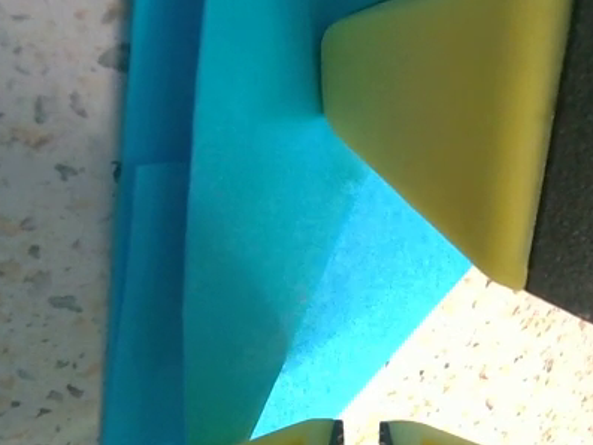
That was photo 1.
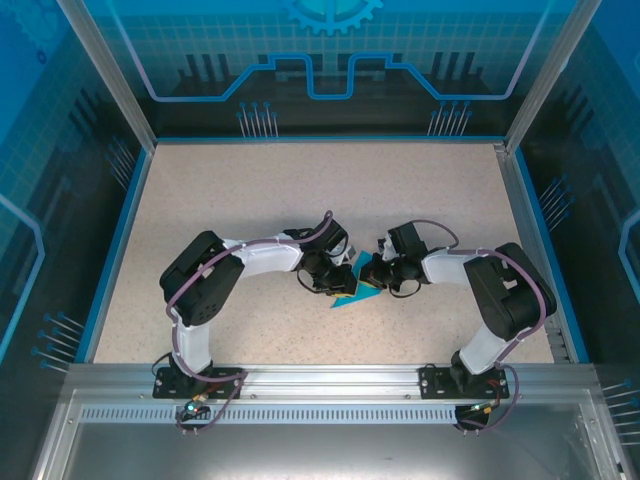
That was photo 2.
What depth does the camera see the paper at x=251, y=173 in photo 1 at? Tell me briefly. Close to 8.6 centimetres.
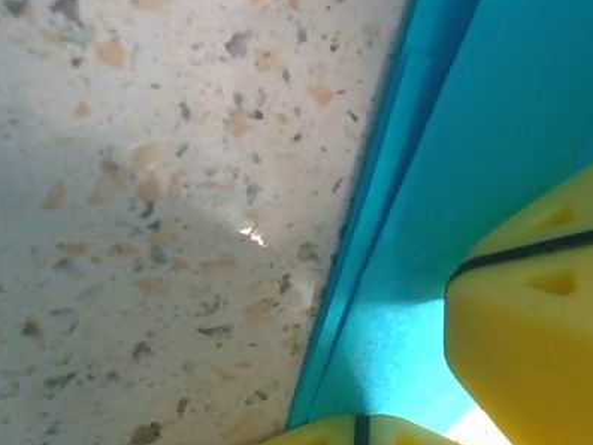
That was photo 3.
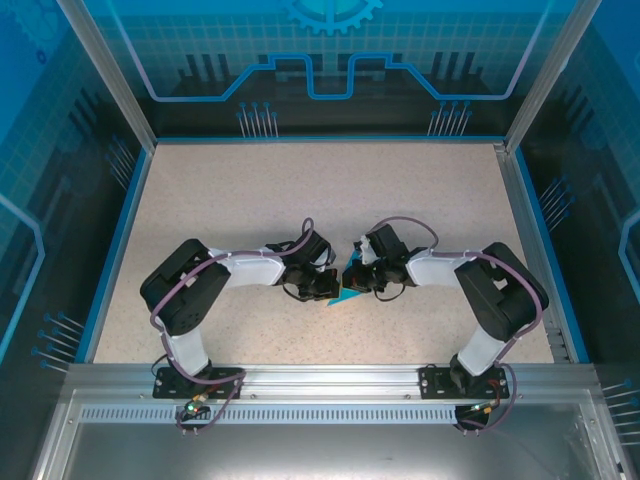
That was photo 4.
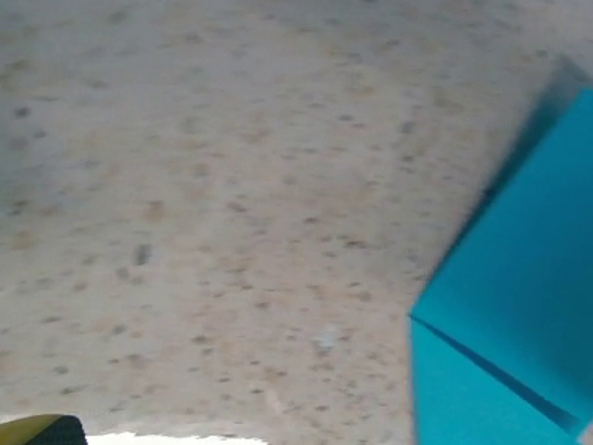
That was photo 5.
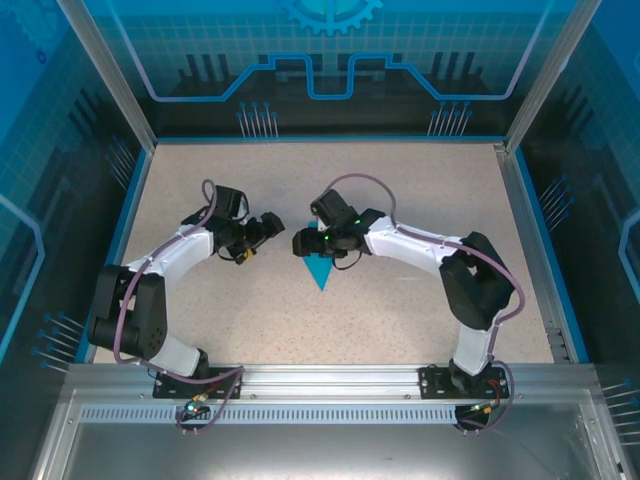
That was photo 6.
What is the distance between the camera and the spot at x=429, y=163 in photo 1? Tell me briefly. Close to 6.8 centimetres.
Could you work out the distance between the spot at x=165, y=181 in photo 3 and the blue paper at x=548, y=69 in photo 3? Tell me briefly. It comes to 5.7 centimetres.
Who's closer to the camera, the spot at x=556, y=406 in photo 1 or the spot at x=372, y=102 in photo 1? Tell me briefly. I'd say the spot at x=372, y=102 in photo 1.
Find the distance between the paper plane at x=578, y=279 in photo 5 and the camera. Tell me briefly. Around 20.5 centimetres.
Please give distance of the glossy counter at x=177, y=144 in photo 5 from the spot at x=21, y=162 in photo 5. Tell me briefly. Somewhere around 3.4 centimetres.
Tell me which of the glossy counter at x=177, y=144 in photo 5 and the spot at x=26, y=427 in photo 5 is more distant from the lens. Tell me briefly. The glossy counter at x=177, y=144 in photo 5.
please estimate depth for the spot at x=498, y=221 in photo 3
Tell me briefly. That's 8.9 centimetres.
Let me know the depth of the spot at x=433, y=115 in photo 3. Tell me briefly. About 7.7 centimetres.
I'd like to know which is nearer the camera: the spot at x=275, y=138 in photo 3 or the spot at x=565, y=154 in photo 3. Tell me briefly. Going with the spot at x=275, y=138 in photo 3.
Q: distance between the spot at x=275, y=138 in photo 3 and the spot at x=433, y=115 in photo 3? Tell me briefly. Somewhere around 2.3 centimetres.
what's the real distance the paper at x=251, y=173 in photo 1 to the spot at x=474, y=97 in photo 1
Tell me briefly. Just about 3.7 centimetres.
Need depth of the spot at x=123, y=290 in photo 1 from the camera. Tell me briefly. It's roughly 8.2 centimetres from the lens.
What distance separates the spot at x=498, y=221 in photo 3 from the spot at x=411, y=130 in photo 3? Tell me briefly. About 2.4 centimetres, straight-line.
